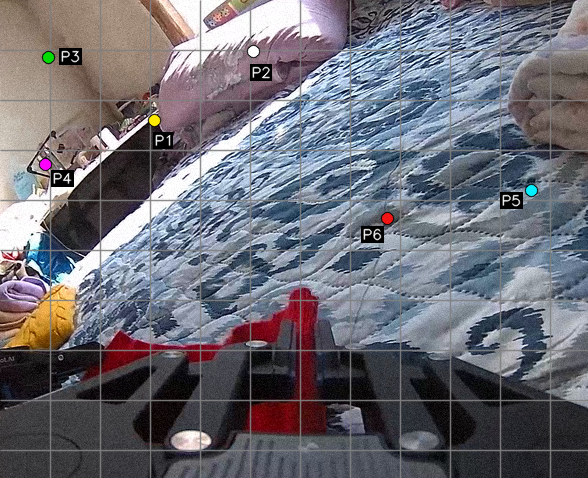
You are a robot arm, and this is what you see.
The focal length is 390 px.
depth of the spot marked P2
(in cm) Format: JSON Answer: {"estimate_cm": 105}
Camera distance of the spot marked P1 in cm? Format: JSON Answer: {"estimate_cm": 171}
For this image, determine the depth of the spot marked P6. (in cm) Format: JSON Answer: {"estimate_cm": 28}
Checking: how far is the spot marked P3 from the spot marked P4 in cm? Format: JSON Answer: {"estimate_cm": 88}
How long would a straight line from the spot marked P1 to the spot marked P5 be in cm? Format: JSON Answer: {"estimate_cm": 178}
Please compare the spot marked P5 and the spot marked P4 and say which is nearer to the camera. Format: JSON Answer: {"estimate": "spot marked P5"}
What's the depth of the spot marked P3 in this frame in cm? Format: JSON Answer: {"estimate_cm": 189}
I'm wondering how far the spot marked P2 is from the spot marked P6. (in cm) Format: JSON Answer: {"estimate_cm": 96}
